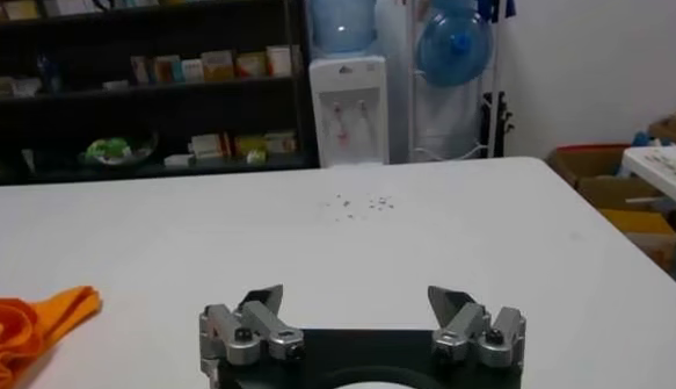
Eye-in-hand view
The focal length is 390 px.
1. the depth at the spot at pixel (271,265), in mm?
Roughly 469 mm.
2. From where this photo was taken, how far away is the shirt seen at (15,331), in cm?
Roughly 36.2 cm.
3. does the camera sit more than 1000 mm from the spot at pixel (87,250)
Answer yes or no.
No.
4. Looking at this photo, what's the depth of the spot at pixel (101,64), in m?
Roughly 1.925 m.
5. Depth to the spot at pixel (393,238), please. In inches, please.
Roughly 19.5 in.
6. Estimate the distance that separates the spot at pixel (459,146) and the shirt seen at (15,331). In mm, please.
Roughly 1860 mm.
